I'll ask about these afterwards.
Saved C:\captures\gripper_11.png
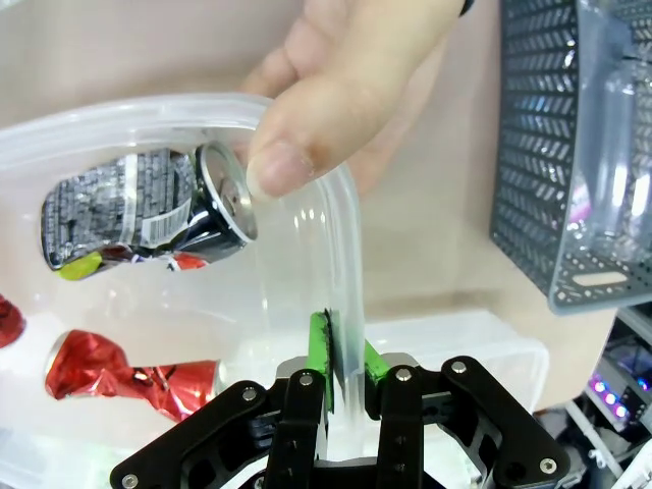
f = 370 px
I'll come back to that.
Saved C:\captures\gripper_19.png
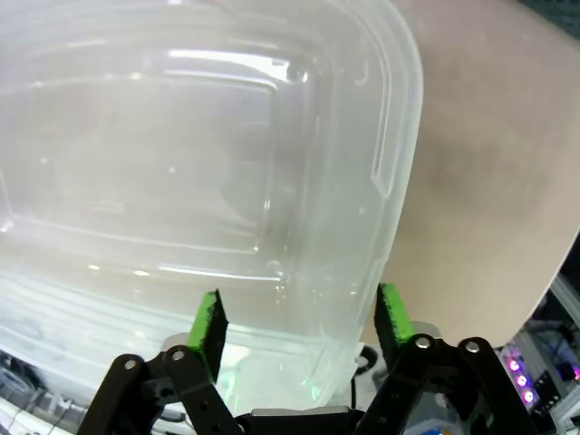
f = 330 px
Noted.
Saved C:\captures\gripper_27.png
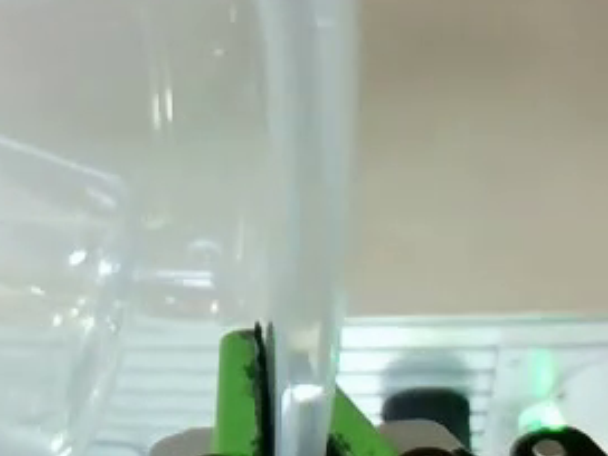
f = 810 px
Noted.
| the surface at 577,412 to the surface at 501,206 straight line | 338 mm |
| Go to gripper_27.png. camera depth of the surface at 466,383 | 670 mm |
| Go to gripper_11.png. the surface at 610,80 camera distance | 290 mm |
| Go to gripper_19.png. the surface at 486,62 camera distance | 154 mm |
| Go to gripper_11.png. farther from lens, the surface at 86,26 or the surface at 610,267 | The surface at 610,267 |
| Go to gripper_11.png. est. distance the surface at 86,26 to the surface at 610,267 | 569 mm |
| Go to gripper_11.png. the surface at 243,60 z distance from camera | 273 mm |
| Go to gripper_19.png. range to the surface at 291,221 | 211 mm |
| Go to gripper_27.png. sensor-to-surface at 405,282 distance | 393 mm |
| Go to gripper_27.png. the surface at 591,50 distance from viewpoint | 303 mm |
